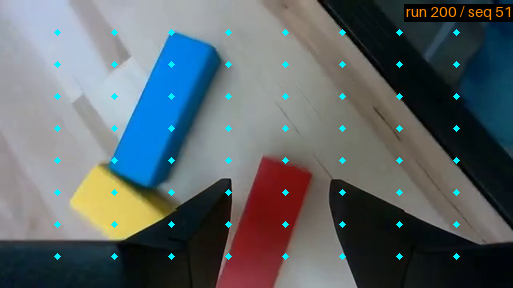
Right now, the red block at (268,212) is 1.5 cm from the gripper tips.
